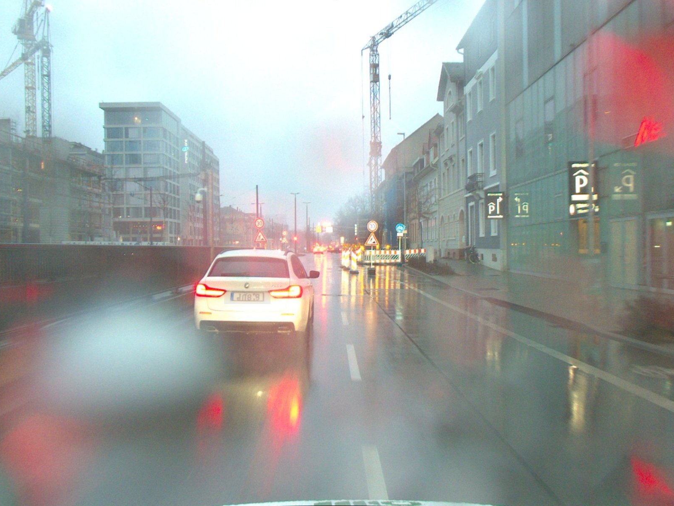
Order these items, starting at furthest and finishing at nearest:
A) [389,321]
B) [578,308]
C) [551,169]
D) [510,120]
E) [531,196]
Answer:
[389,321] → [510,120] → [531,196] → [551,169] → [578,308]

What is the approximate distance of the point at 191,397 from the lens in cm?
944

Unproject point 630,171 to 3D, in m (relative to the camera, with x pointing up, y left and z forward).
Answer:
(2.61, -9.94, 23.10)

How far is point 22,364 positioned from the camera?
678 cm

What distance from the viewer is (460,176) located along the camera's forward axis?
53.3m

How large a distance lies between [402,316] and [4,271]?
43.1 meters

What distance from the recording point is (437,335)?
4853 centimetres

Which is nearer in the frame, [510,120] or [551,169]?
[551,169]

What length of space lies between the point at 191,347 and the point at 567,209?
77.3 ft

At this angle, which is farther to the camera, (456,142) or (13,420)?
(456,142)

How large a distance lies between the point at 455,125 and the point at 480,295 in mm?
32387

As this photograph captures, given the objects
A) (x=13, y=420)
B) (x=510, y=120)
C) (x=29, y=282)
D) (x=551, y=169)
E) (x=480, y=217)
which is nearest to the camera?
(x=13, y=420)

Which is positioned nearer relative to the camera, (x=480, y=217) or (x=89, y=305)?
(x=89, y=305)

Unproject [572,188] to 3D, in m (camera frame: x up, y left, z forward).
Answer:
(2.26, -8.69, 25.12)

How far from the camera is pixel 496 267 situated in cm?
4019

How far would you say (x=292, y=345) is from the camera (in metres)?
9.56

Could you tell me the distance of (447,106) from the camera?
57.9 meters

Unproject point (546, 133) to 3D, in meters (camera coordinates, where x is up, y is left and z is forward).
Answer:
(5.33, -9.88, 32.04)

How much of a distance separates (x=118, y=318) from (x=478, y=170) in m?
38.5

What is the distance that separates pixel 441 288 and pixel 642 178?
2698 centimetres

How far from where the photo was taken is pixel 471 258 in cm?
4562

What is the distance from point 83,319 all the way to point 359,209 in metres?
31.1

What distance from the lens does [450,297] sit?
48.4 metres
